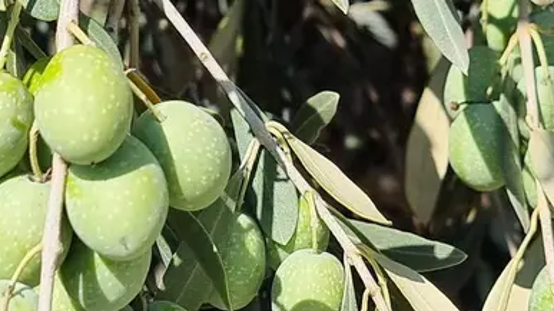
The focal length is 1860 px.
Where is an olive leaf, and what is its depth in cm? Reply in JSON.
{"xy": [427, 146], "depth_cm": 55.1}
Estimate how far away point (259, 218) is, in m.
0.413
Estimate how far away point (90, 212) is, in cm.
32.0
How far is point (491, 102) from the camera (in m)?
0.494
